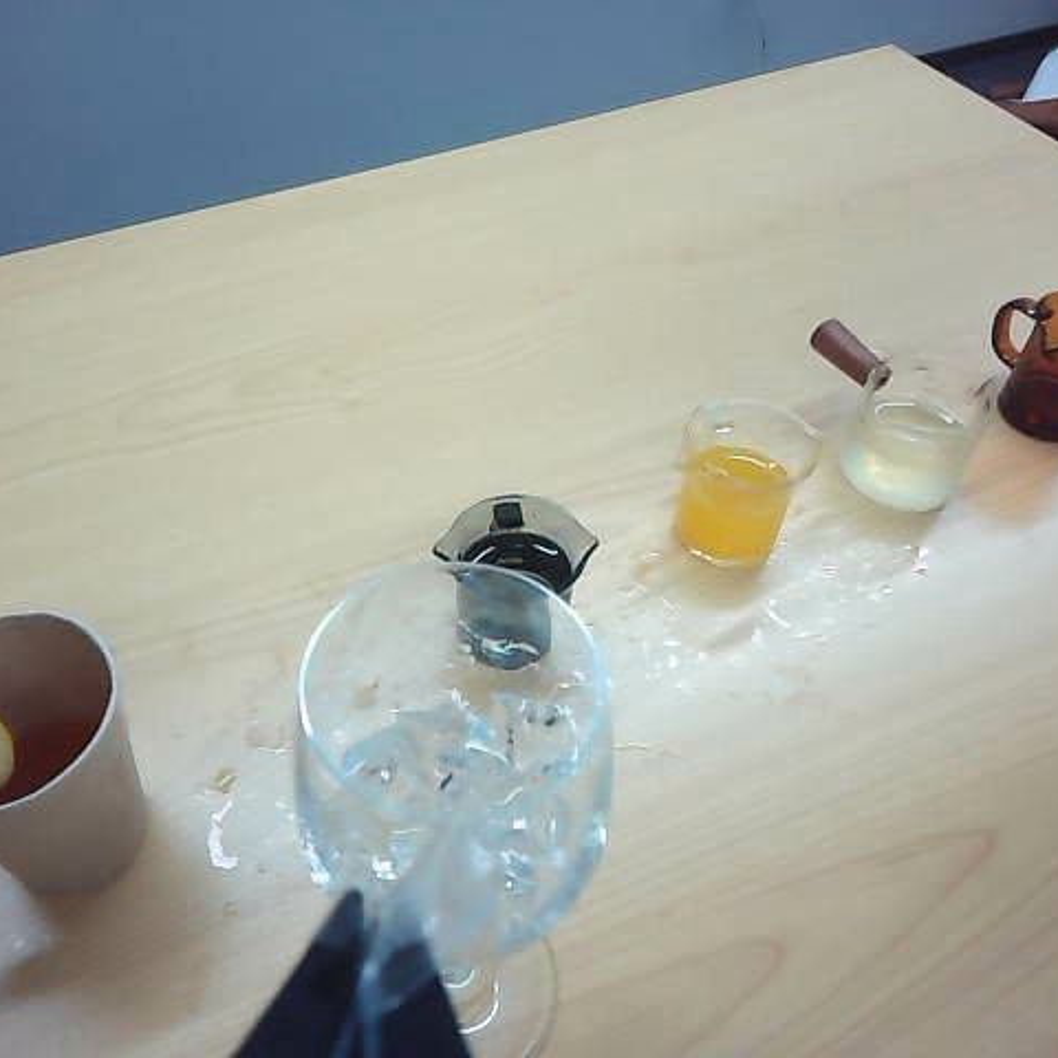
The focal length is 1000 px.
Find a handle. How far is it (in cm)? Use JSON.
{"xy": [836, 342], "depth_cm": 53.5}
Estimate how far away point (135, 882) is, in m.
0.39
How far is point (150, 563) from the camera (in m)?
0.49
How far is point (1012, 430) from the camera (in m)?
0.55
